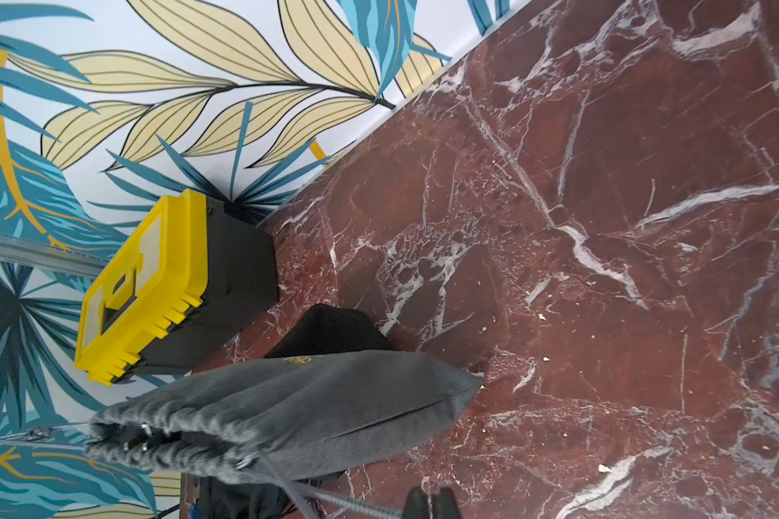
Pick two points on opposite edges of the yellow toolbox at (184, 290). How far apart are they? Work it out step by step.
Physical size: about 36.0 cm
Edges: (109, 384), (240, 222)
Size in pixels = sqrt((240 - 109)^2 + (384 - 222)^2) = 208 px
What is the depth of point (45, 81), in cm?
47.5
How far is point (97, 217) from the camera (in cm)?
67.5
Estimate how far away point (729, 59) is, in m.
0.335
